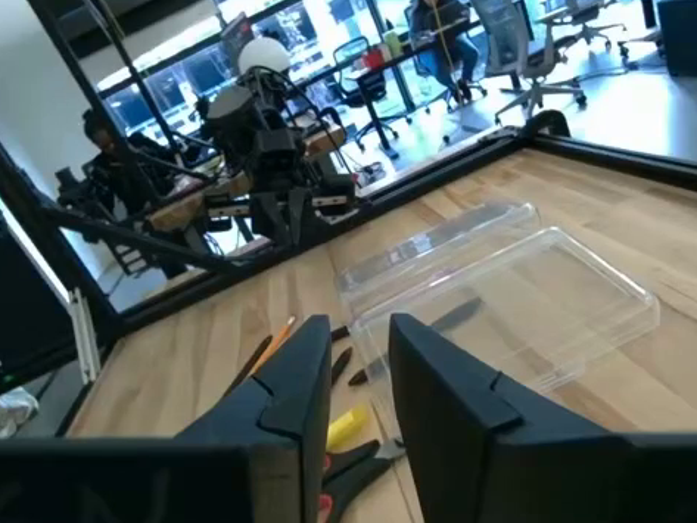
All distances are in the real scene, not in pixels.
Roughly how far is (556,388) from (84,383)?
62.0 cm

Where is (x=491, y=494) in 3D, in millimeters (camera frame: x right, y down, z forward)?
(18, 29, 61)

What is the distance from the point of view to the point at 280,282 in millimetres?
688

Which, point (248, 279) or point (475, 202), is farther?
point (248, 279)

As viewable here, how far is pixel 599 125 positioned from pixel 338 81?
5.802ft

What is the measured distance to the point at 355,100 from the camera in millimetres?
3591

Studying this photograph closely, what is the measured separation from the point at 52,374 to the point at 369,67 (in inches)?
128.20

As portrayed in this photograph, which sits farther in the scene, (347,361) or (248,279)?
(248,279)

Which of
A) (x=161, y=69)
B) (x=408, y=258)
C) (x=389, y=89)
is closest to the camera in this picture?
(x=408, y=258)

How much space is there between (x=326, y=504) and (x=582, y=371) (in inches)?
7.66

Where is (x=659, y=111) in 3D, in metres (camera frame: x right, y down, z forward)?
(1.798, -0.871, 2.850)

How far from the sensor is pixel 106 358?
28.19 inches

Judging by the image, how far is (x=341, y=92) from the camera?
3.544 m

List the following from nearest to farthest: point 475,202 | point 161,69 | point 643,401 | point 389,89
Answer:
point 643,401, point 475,202, point 161,69, point 389,89

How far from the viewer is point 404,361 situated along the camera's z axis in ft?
0.306

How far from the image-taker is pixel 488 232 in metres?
0.561

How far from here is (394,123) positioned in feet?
12.252

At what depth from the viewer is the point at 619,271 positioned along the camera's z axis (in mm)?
408

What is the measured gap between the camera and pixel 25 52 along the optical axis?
2939mm

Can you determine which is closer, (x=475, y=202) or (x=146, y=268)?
(x=475, y=202)

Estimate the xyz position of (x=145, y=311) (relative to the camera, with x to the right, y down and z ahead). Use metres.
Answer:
(-0.335, 0.082, 0.772)

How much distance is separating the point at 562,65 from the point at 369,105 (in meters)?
1.654

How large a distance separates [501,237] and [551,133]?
0.323 m
